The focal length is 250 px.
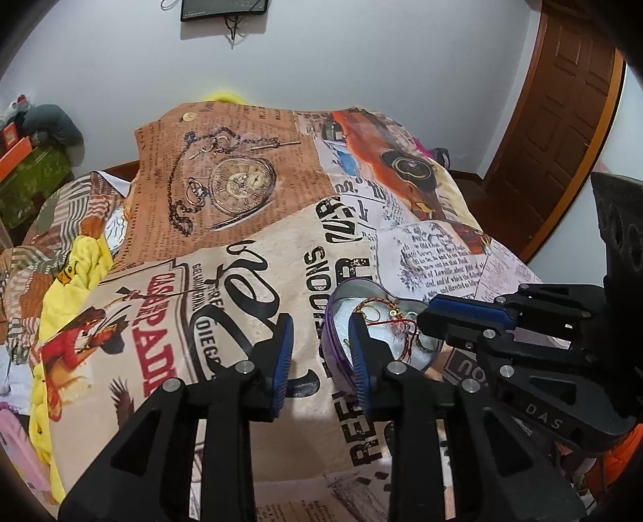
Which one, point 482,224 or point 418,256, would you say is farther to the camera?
point 482,224

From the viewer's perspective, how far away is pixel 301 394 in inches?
6.54

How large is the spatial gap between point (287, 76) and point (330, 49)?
26.5 centimetres

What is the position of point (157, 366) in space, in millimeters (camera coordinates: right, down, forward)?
(-135, 88, 155)

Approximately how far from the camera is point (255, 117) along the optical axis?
55.4cm

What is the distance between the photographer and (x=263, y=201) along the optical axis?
1.354ft

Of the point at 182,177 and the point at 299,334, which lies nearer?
the point at 299,334

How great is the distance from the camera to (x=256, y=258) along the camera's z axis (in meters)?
0.267

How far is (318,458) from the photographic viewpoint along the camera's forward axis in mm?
129

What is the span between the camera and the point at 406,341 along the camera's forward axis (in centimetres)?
18.5

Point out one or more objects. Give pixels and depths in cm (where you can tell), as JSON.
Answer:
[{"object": "red cord bracelet", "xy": [396, 321]}, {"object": "purple heart-shaped tin", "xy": [336, 297], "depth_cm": 19.5}, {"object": "wooden door", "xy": [563, 100]}, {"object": "bedspread", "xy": [249, 281], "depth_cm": 24.1}]

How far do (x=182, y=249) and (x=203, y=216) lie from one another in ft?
0.227

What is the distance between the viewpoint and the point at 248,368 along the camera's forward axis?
3.01 inches

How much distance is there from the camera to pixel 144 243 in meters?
0.357

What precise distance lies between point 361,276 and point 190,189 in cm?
34.1

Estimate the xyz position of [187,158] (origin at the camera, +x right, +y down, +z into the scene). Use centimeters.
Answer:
(-25.4, -18.9, 38.9)

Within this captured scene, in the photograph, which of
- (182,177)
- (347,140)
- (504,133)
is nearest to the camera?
(182,177)

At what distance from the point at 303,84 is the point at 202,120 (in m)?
0.914
